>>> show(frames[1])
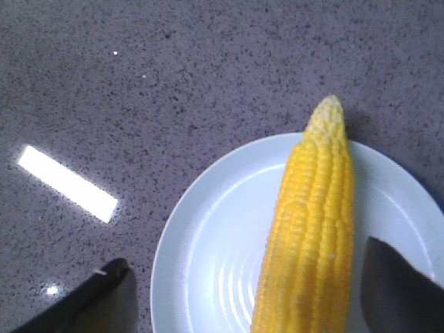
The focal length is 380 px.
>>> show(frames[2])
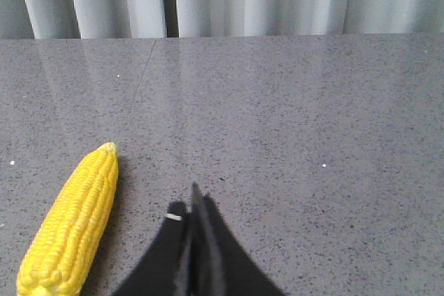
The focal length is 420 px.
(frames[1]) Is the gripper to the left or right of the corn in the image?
left
